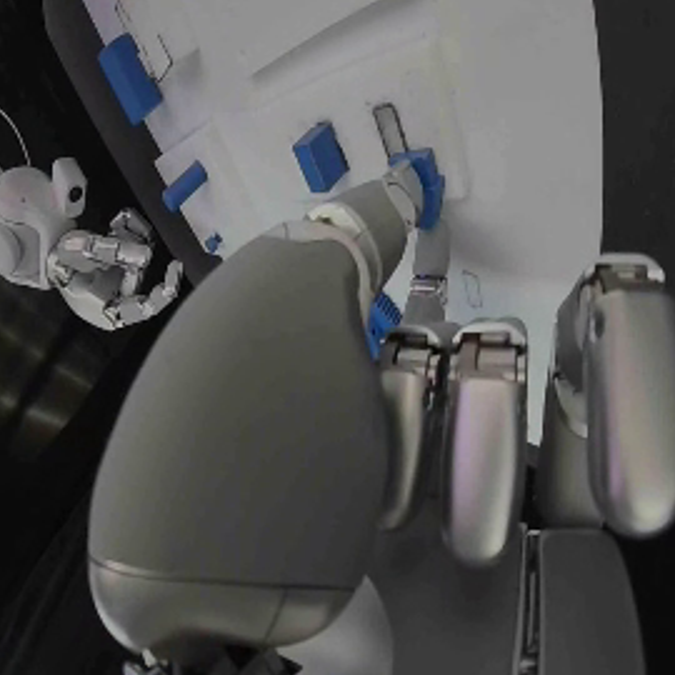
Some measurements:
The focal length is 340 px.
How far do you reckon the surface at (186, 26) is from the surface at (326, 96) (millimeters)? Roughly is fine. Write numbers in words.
one hundred eighteen millimetres
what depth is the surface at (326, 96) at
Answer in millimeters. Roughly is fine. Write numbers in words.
one hundred thirty-three millimetres
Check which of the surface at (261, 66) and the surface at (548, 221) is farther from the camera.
the surface at (261, 66)
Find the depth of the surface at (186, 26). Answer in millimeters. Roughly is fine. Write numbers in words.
one hundred sixty-one millimetres
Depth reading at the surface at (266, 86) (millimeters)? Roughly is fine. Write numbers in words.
one hundred sixty-two millimetres
